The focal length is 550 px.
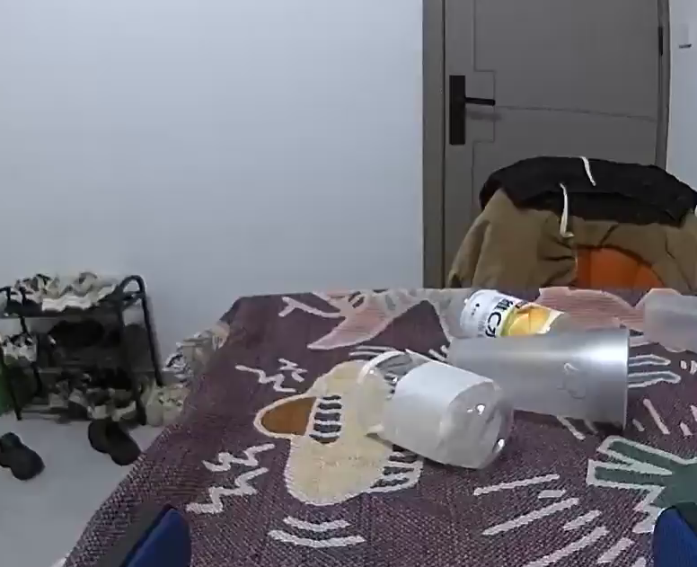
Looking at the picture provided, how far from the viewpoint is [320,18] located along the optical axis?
5.592 feet

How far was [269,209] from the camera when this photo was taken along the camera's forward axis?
189.5cm

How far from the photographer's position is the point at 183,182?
6.148 ft

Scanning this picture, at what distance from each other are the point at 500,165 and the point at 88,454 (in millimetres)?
1724

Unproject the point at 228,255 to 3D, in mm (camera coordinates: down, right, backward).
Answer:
(-103, -428, -1945)

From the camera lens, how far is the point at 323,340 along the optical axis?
611mm

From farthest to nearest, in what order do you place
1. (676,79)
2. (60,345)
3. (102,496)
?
(60,345) → (676,79) → (102,496)

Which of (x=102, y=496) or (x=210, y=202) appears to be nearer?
(x=102, y=496)

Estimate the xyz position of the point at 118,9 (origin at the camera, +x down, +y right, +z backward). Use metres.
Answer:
(-0.994, -0.847, -1.698)

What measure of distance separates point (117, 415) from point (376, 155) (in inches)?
50.15

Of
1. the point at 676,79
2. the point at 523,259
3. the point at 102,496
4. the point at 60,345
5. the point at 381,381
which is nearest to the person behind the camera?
the point at 381,381

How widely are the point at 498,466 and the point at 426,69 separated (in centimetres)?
160.6

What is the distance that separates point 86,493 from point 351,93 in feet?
5.023

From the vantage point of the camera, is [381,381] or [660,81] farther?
[660,81]

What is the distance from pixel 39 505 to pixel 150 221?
3.412 ft

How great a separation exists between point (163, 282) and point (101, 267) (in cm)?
26.5

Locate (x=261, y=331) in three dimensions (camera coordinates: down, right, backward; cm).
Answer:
(5.2, -9.7, -61.1)

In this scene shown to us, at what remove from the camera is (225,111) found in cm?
180.1

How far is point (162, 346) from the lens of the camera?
2.054m

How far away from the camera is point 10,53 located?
5.689 ft

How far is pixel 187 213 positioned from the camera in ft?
6.246

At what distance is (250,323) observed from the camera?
61.9 centimetres
